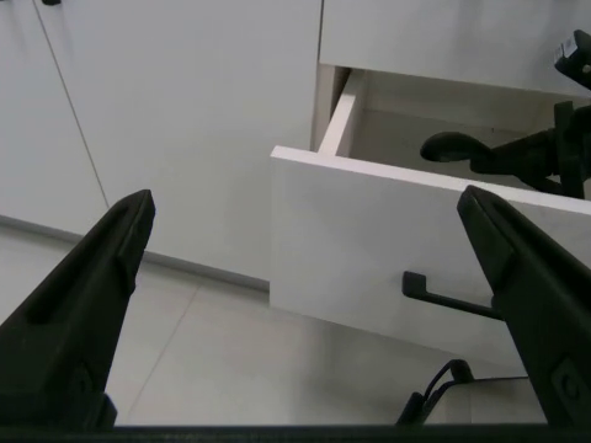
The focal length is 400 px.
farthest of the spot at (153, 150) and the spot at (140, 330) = spot at (140, 330)
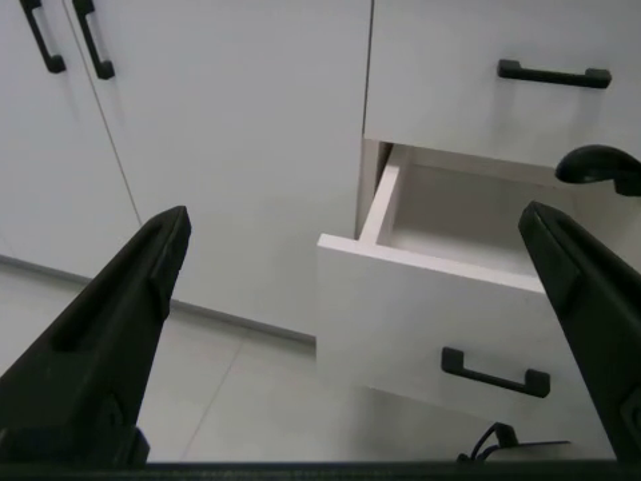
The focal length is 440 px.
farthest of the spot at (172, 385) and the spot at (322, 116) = spot at (172, 385)
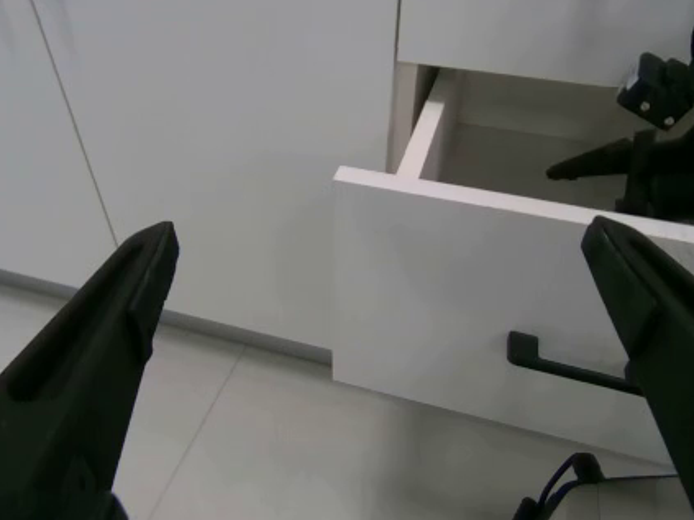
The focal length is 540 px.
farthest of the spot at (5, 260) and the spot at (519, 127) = spot at (5, 260)
